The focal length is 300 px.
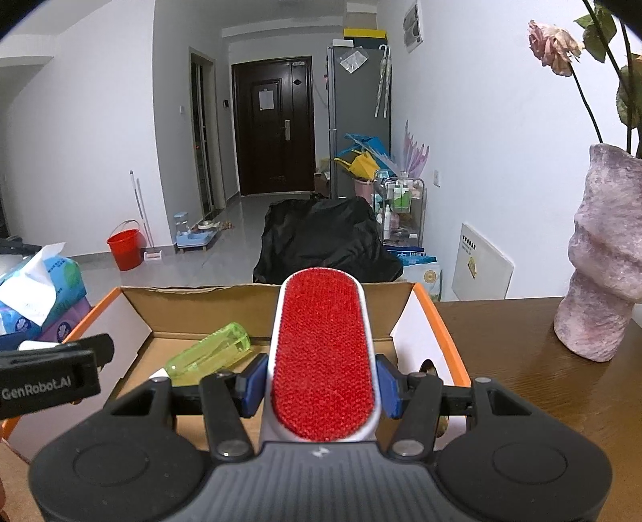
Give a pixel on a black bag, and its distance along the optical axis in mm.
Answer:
(325, 241), 1298 mm

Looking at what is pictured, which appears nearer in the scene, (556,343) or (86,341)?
(86,341)

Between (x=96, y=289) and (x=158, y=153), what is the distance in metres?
1.253

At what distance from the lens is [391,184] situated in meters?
1.598

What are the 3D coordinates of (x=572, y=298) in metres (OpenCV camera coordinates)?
(0.301, 0.010, 0.265)

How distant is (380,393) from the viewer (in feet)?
0.380

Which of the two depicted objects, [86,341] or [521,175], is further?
[521,175]

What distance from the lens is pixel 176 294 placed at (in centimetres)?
28.7

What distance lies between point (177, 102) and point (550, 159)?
116.11 inches

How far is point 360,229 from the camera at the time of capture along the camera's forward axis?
4.207 ft

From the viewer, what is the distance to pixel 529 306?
1.142ft

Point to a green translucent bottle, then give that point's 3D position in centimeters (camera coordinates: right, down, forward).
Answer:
(209,355), at (-10.4, 6.1, 25.9)

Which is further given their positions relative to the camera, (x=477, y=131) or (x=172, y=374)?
(x=477, y=131)

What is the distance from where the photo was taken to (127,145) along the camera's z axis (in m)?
1.916

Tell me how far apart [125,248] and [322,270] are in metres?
2.651

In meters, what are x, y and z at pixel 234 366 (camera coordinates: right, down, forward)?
(-0.085, 0.075, 0.278)

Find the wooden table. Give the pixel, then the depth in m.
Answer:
(522, 341), 0.289 m

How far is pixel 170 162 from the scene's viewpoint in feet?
7.417

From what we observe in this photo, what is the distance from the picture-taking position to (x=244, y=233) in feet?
9.249

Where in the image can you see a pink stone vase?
(602, 257)

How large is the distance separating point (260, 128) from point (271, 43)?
53.74 inches
